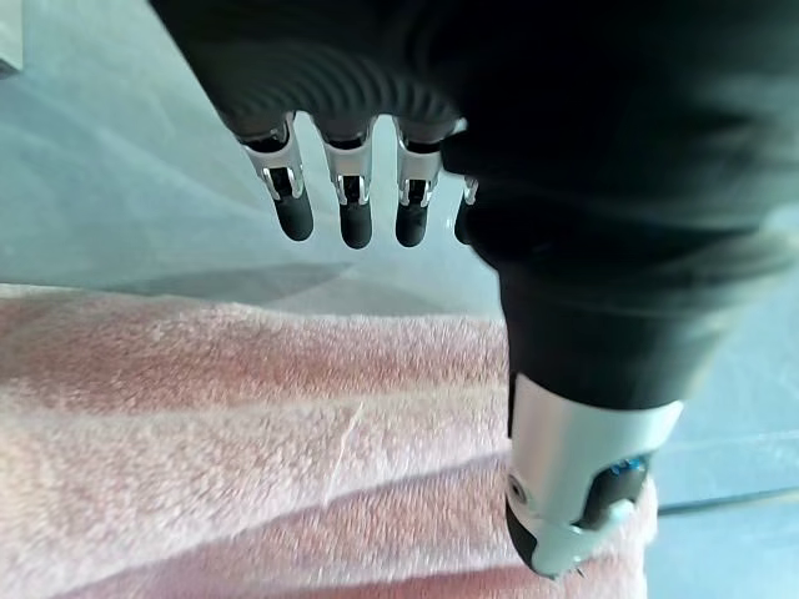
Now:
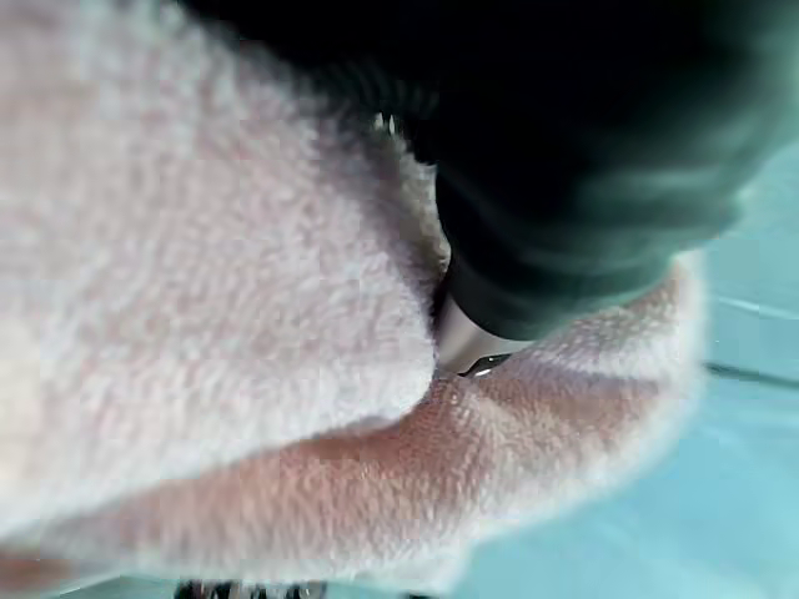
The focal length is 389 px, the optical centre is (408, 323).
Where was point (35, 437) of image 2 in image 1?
out of view
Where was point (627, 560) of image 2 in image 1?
out of view
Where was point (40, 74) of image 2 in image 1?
out of view
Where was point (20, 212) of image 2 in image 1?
out of view
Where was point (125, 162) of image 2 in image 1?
out of view
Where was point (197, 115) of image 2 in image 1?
out of view
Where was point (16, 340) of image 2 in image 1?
out of view
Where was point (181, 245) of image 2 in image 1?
out of view
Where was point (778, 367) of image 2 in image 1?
out of view
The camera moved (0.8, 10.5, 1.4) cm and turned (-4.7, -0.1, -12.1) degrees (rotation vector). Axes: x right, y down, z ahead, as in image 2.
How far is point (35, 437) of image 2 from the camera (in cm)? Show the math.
In image 1: out of view, so can't triangulate
Depth ~ 8.5 cm
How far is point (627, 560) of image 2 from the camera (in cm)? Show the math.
In image 1: out of view, so can't triangulate
Depth ~ 32.3 cm
